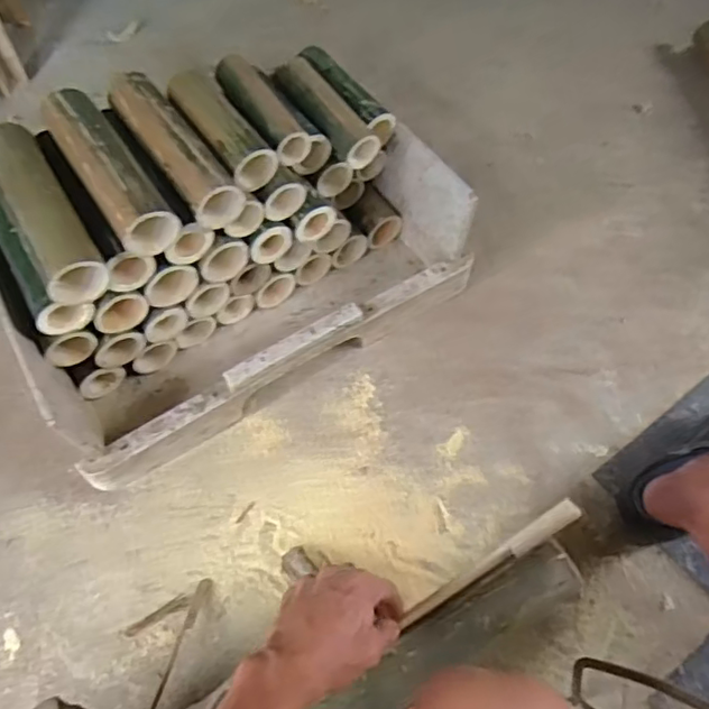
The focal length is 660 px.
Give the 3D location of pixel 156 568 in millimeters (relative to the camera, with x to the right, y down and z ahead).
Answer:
(-241, 260, 801)

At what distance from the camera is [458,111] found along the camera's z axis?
48.67 inches

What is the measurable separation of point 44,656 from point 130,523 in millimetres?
171

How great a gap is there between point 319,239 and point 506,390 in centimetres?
34.5

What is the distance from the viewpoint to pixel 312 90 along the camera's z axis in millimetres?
897

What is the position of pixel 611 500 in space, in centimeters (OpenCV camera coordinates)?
(33.1, 18.8, 85.0)

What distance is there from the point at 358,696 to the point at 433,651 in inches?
2.79

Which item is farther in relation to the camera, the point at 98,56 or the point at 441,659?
the point at 98,56

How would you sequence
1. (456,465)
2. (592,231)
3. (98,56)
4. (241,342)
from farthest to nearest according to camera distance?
(98,56) → (592,231) → (241,342) → (456,465)

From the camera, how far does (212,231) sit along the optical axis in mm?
810

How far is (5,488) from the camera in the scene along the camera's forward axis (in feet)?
2.77

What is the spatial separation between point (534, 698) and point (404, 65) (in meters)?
1.20

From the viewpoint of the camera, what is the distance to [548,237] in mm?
1094

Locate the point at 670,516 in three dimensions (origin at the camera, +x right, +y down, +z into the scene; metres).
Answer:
(0.366, 0.188, 0.766)

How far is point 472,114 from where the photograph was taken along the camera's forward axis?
4.032ft

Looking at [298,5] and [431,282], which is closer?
[431,282]

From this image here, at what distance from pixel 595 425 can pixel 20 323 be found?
0.76m

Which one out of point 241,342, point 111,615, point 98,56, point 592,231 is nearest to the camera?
point 111,615

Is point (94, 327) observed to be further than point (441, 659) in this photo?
Yes

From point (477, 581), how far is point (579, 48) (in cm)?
120.5

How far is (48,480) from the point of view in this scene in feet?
2.80

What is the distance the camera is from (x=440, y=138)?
119.1 centimetres

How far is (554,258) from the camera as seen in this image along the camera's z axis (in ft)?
3.49
